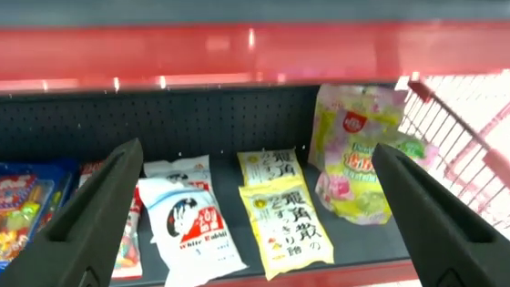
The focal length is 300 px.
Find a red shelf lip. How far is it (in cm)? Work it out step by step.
Location: (111, 59)
Opposite edges: (237, 23), (238, 84)
Size in pixels = √((238 − 237)² + (84 − 23)²) = 61 px
Actual size ≈ 3.6 cm
Distance from the camera = focal length × actual size ÷ size in pixels = 300 × 3.6 ÷ 61 = 17.7 cm
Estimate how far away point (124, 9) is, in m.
0.197
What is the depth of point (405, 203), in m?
0.107
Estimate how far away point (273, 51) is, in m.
0.191
